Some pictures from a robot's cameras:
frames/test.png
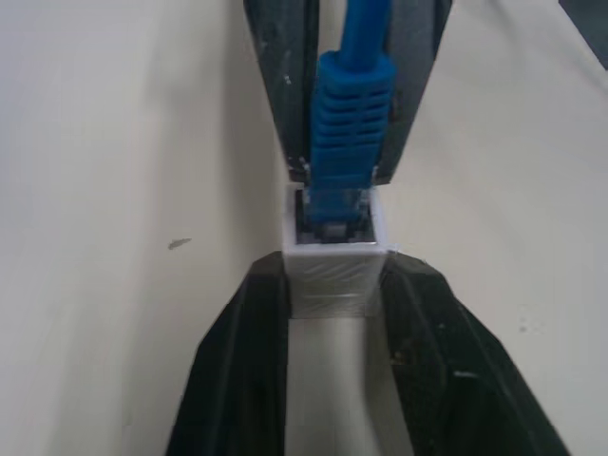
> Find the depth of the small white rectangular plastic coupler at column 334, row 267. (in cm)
8.1
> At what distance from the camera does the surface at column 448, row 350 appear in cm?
6.0
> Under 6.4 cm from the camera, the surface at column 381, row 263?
no
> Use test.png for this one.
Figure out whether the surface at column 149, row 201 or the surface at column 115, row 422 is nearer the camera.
surface at column 115, row 422
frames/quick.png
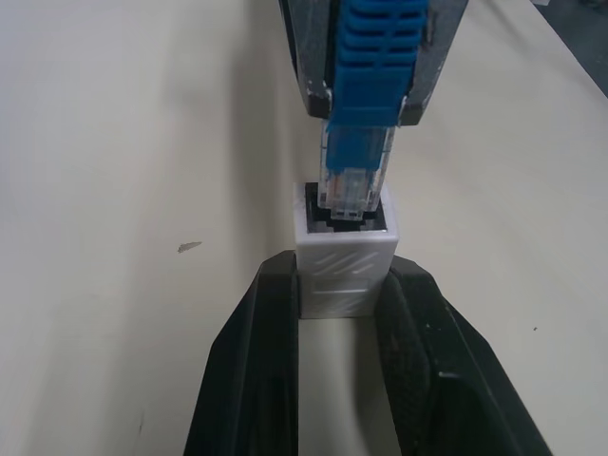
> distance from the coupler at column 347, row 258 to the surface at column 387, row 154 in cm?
2.3
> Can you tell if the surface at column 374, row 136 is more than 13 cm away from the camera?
no
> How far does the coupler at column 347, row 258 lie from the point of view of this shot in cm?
7.8
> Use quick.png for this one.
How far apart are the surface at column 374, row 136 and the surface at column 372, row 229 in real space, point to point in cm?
2.0
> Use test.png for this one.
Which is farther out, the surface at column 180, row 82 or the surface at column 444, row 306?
surface at column 180, row 82
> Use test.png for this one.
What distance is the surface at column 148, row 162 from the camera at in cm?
12.7
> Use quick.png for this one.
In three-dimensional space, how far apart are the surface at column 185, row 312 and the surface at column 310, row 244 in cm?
4.2
